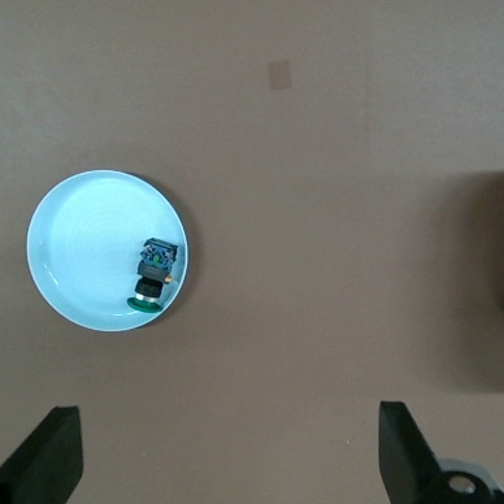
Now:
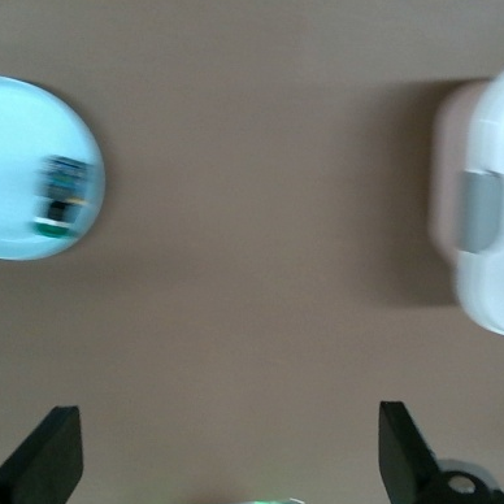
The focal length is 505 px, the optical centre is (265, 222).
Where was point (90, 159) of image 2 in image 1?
[177, 240]
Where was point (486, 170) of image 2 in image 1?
out of view
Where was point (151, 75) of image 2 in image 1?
[237, 168]
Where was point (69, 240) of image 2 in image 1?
[153, 314]
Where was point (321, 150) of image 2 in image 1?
[392, 235]
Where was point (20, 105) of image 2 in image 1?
[123, 194]
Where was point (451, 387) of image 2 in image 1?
out of view
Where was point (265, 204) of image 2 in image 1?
[338, 286]
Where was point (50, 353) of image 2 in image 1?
[131, 423]
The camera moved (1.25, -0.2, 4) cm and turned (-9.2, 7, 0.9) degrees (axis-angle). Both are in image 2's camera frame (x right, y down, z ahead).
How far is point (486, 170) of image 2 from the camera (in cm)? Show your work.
In image 1: out of view, so can't triangulate
Estimated depth ≈ 39.4 cm
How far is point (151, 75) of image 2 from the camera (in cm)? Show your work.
In image 1: (237, 168)
Lens distortion: small
Without the rotation = (237, 168) rotated by (9.2, -7, -0.9) degrees = (171, 83)
Shift in x = 171 - 151 = 20 px
Pixels from centre = 171 - 265 = -94 px
Depth = (focal length * move right - pixels from centre * move ahead) / shift = (505 * 1.25 - (-94) * 4) / 20 = (631.25 - (-376)) / 20 = 1007.25 / 20 = 50.4 cm
